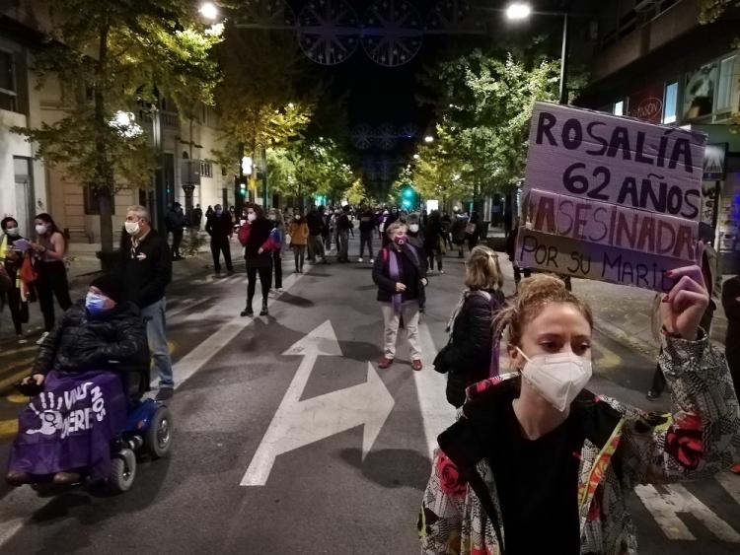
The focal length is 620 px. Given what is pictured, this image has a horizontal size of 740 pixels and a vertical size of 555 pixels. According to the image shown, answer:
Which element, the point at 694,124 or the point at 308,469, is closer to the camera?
the point at 308,469

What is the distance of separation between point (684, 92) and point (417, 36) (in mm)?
7785

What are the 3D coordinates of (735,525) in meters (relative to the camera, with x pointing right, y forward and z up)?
(2.45, 4.12, -1.67)

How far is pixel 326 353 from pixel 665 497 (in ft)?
16.4

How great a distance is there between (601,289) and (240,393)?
10.5m

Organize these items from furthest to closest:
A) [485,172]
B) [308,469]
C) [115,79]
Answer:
[485,172]
[115,79]
[308,469]

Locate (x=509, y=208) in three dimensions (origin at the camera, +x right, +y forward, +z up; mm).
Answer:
(7649, 33719, 3784)

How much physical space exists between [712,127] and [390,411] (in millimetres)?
10976

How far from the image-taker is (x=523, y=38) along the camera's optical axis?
24.2m

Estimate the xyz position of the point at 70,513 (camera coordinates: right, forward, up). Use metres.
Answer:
(-2.03, 4.18, -1.60)

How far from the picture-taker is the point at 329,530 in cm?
396

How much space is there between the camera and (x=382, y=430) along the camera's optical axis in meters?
5.76

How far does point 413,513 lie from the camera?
165 inches

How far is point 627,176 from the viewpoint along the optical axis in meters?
2.75

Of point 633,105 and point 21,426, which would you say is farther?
point 633,105

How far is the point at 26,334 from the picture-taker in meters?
9.70

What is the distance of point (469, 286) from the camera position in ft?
15.3

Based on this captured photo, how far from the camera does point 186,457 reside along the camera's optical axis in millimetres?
5078

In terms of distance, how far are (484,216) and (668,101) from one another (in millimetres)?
34385

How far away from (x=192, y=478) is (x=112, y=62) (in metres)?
11.8

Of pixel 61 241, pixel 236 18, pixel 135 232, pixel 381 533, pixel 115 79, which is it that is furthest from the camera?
pixel 236 18

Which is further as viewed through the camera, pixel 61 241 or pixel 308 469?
pixel 61 241

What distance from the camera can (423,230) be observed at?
19.9 m
